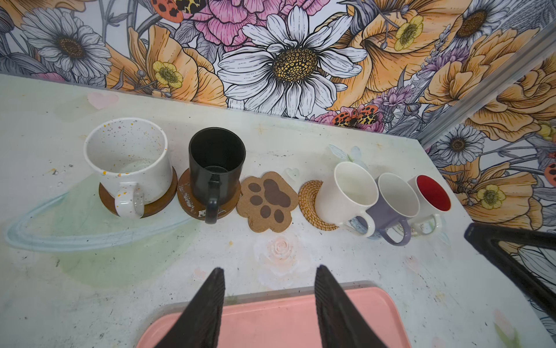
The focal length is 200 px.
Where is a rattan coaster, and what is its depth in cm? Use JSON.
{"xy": [309, 189], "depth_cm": 42.4}
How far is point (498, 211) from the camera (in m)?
0.535
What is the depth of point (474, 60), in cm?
50.5
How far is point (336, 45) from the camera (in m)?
0.431
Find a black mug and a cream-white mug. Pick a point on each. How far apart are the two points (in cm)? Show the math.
Black mug: at (217, 148), depth ≈ 32.5 cm
Cream-white mug: at (348, 186), depth ≈ 37.8 cm
Offset across the image ≈ 24.8 cm
Depth offset = 37.8 − 32.5 = 5.3 cm
Distance = √(offset across the image² + depth offset²) = √(24.8² + 5.3²) = 25.4 cm
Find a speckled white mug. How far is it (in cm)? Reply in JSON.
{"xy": [126, 145], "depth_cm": 29.3}
